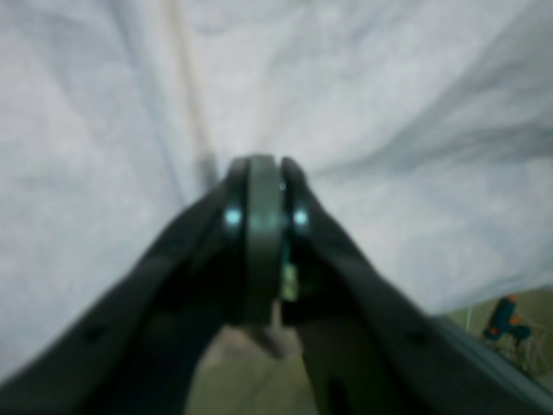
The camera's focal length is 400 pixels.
Q1. What is the depth value of the point at (163,328)? Roughly is fine.
A1. 7 cm

Q2. What is the depth value of the point at (311,248)? Roughly is fine.
A2. 9 cm

Q3. What is the depth value of the point at (357,375)? Roughly is fine.
A3. 7 cm

Q4. What is the depth value of the point at (275,184)? Roughly is fine.
A4. 10 cm

